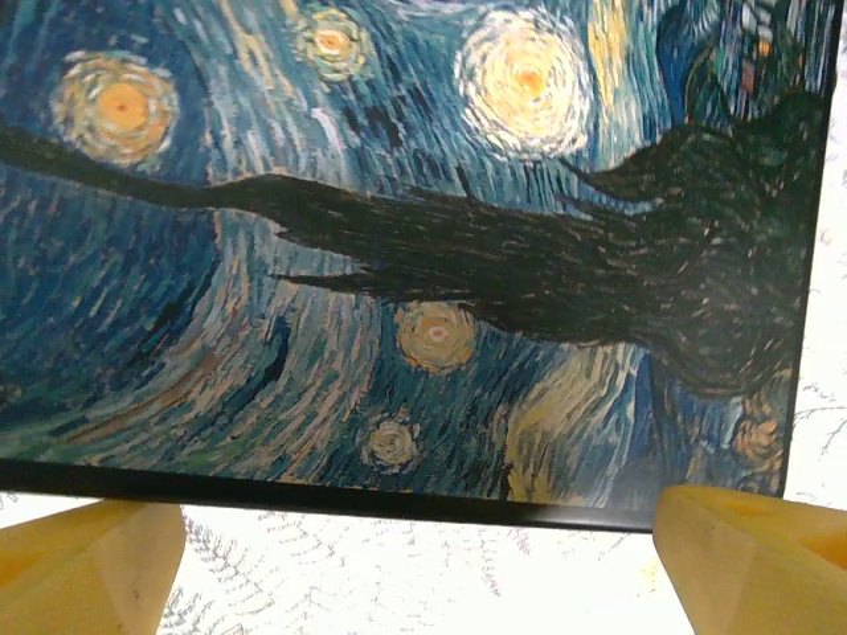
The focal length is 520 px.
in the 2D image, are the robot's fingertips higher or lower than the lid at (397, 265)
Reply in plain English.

In the 2D image, the robot's fingertips appear lower than the lid at (397, 265).

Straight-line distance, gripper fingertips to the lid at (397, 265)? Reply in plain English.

The distance separating the lid at (397, 265) from the fingertips is 4.5 cm.

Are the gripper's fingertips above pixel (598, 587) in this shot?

Yes.

